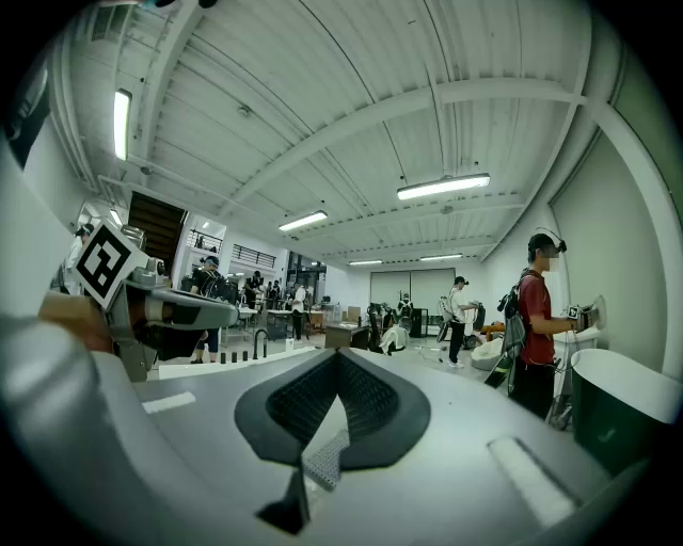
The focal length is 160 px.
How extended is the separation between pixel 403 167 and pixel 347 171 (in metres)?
0.76

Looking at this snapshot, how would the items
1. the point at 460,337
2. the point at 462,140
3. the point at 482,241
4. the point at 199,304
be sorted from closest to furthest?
the point at 199,304
the point at 462,140
the point at 460,337
the point at 482,241

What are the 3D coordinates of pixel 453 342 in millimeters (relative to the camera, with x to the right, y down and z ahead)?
(2101, 1335, 2494)

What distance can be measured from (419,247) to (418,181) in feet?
8.33

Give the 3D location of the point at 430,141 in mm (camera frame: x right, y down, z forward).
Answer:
(1012, -1441, 1371)

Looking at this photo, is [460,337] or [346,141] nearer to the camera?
[346,141]

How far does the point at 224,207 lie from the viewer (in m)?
2.73

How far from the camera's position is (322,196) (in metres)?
2.64

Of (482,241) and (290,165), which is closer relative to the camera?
(290,165)

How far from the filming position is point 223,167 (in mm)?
1888

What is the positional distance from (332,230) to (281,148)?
2.09 metres

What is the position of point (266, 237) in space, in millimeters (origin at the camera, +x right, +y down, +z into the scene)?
(-1961, -902, 4083)

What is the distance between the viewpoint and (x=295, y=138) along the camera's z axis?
152.4 centimetres

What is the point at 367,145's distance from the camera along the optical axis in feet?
5.20

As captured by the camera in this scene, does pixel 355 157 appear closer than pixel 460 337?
Yes

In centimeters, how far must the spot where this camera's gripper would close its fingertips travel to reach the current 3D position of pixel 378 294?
561.2

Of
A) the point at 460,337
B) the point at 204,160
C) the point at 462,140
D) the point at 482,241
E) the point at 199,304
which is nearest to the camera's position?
the point at 199,304

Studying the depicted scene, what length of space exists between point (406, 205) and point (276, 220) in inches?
109.35

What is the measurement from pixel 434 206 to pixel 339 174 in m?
1.68

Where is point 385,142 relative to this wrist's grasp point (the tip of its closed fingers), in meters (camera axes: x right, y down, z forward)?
(0.530, -1.504, 1.402)

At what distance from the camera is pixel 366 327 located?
281.5cm

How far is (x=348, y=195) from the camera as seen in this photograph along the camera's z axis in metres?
2.56

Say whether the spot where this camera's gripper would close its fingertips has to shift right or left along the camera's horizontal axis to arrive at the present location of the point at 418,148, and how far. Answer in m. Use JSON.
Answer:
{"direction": "right", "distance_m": 0.927}

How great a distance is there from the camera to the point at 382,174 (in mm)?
2002

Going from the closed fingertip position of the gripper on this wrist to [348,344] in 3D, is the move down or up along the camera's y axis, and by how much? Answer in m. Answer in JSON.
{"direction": "down", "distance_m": 1.086}

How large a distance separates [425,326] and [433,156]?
17.121 ft

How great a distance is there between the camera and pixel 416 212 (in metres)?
2.60
